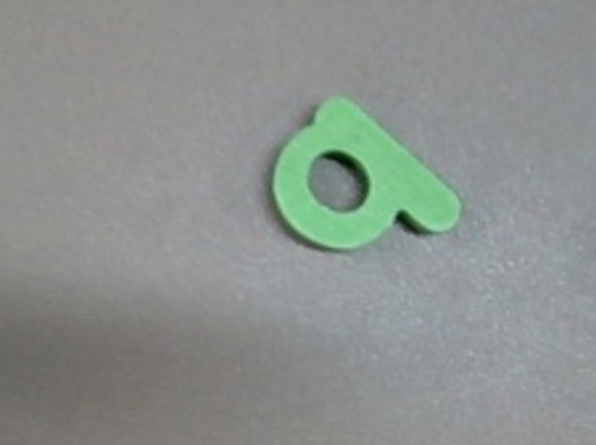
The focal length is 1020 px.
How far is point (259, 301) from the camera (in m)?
0.191
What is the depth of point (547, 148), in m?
0.194
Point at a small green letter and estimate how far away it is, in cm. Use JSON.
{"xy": [402, 190], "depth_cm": 18.6}
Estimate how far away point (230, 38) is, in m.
0.188
